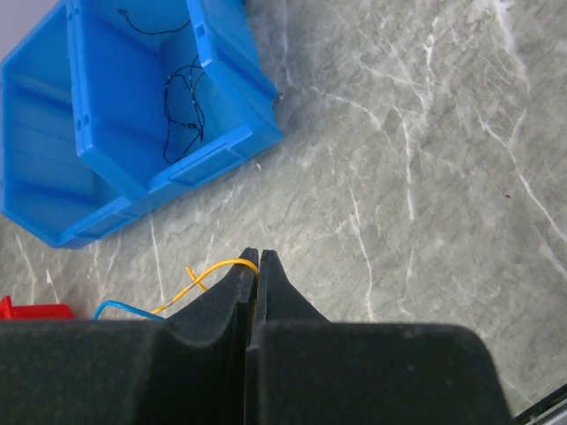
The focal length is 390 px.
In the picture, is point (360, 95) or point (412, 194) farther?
point (360, 95)

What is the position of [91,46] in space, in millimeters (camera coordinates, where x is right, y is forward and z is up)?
(-195, 381, 168)

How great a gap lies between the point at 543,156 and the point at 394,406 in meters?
0.293

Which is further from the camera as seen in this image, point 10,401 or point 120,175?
point 120,175

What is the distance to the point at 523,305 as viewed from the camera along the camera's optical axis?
256 millimetres

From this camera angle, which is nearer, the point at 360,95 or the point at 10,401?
the point at 10,401

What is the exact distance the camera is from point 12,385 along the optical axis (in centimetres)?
2.9

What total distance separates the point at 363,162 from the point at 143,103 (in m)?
0.252

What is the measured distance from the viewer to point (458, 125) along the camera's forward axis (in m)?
0.294

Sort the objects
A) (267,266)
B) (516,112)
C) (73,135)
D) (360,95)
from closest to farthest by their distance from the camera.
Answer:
(267,266)
(516,112)
(360,95)
(73,135)

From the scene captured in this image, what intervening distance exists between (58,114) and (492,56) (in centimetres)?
50.2

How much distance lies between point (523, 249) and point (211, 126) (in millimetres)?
308

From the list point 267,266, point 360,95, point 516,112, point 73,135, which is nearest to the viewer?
point 267,266

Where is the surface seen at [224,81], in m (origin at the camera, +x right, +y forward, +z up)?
(-0.045, 0.287, 0.099)

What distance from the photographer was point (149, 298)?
1.396 feet

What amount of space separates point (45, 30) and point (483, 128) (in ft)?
1.521

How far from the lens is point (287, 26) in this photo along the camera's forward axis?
1.284ft

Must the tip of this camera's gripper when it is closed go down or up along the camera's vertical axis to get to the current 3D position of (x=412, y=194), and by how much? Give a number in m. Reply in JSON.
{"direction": "up", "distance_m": 0.032}

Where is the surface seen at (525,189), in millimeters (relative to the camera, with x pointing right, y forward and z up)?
(166, 266, 16)

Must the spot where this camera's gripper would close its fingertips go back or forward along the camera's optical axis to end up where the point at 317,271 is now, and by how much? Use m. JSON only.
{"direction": "forward", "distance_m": 0.182}

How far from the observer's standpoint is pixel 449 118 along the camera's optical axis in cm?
29.8

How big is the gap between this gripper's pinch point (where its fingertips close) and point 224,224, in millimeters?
246

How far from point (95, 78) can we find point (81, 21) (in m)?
0.068

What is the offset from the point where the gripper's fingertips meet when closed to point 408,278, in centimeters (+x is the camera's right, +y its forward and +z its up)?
(10.4, 14.5, -3.2)

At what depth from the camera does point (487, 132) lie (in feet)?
0.930

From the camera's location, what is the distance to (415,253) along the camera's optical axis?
0.294 metres

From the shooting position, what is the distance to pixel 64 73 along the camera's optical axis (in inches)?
19.06
